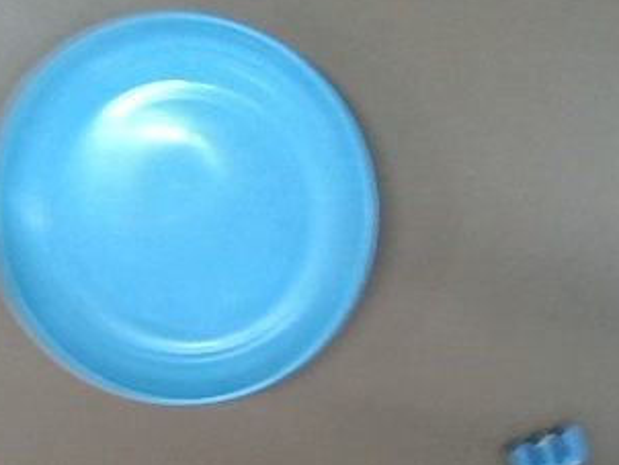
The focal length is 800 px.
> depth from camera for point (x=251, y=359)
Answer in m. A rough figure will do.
approx. 0.42 meters
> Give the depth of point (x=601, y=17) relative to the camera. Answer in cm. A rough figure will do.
approx. 42 centimeters
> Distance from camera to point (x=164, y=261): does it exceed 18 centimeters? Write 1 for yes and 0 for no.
1
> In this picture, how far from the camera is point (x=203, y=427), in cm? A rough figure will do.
approx. 44 centimeters
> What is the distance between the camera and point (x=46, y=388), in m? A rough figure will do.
approx. 0.43 meters
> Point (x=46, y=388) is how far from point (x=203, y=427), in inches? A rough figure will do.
approx. 4 inches
